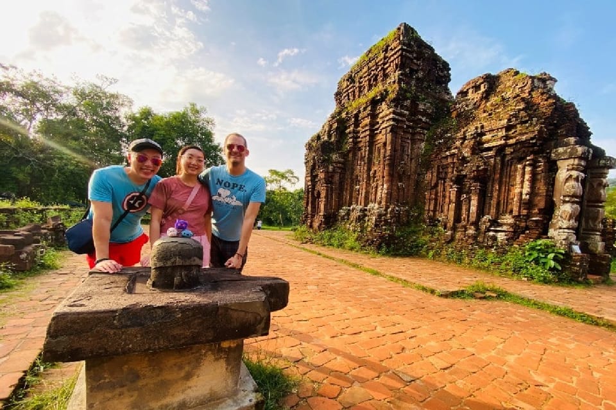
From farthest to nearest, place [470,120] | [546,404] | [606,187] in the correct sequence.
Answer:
1. [470,120]
2. [606,187]
3. [546,404]

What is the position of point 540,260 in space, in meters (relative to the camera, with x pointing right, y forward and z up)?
(6.11, 7.34, -1.47)

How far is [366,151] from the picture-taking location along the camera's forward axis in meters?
12.7

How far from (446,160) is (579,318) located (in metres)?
7.06

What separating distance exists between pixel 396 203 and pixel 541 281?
17.0ft

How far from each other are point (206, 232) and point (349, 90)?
1468cm

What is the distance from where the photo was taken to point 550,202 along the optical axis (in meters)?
7.98

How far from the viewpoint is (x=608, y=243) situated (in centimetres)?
1062

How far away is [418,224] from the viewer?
1114 centimetres

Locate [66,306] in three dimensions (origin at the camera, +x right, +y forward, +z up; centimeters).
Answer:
(-107, 124, -45)

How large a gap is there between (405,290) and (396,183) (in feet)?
20.5

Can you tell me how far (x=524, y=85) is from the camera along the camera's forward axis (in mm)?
9141

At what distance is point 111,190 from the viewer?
7.28 feet

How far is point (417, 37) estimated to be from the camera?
12.0 meters

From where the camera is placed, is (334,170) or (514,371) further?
(334,170)

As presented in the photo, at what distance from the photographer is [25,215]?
8.98 meters

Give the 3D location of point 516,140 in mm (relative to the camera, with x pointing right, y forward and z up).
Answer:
(6340, 8477, 1967)

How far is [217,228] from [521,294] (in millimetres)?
6141

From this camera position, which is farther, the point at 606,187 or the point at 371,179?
the point at 371,179

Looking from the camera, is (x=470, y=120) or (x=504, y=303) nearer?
(x=504, y=303)

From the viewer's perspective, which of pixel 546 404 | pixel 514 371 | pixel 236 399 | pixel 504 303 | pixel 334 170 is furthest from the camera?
pixel 334 170

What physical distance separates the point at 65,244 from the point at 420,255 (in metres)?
11.6

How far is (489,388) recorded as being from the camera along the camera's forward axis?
252 cm
